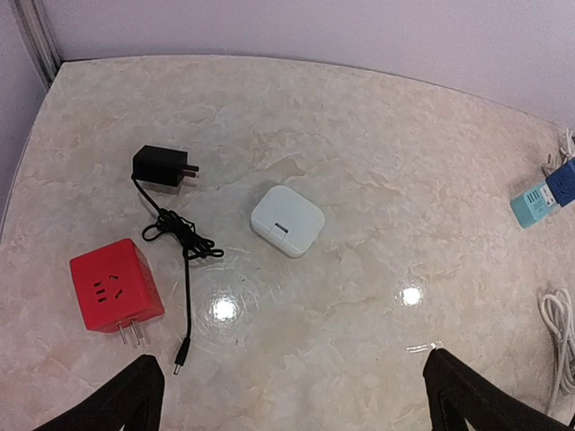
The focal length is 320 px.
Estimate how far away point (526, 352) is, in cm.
32.0
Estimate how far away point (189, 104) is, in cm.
36.2
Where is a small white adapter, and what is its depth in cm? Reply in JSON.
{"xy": [286, 219], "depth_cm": 31.0}
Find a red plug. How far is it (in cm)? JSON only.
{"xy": [117, 292], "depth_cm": 21.1}
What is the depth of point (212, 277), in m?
0.289
